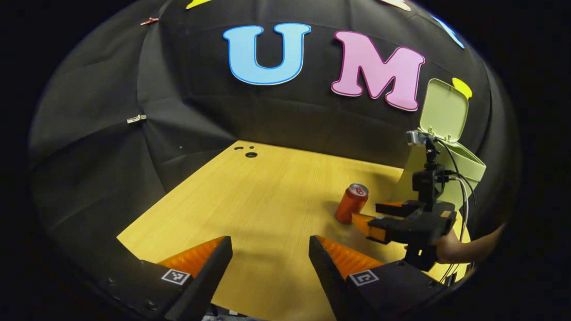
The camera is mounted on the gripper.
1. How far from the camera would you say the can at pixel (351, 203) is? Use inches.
14.7
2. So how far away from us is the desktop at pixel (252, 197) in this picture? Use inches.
18.5
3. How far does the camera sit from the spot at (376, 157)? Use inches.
26.5
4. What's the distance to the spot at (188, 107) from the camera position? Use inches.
26.5
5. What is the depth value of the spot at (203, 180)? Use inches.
20.5
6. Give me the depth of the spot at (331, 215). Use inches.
17.0
